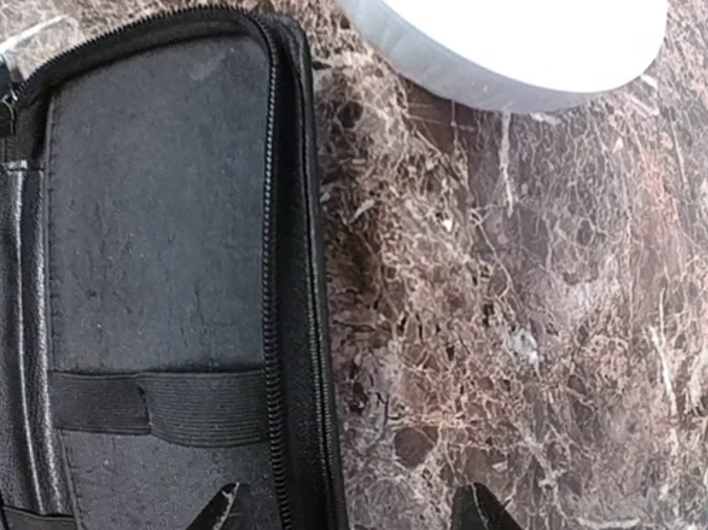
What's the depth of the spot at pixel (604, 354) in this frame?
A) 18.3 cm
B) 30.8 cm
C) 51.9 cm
A
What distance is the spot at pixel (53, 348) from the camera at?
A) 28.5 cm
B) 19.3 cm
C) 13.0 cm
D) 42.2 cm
C
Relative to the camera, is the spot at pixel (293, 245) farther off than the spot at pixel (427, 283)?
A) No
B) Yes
A
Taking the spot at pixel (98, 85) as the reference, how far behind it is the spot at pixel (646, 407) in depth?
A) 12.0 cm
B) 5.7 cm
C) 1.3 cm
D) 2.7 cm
B
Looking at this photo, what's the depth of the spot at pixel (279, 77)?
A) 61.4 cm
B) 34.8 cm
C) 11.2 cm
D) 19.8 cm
C
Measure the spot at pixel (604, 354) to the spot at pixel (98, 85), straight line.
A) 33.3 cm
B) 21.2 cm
B
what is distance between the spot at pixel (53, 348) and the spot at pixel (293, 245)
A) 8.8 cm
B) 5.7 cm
A
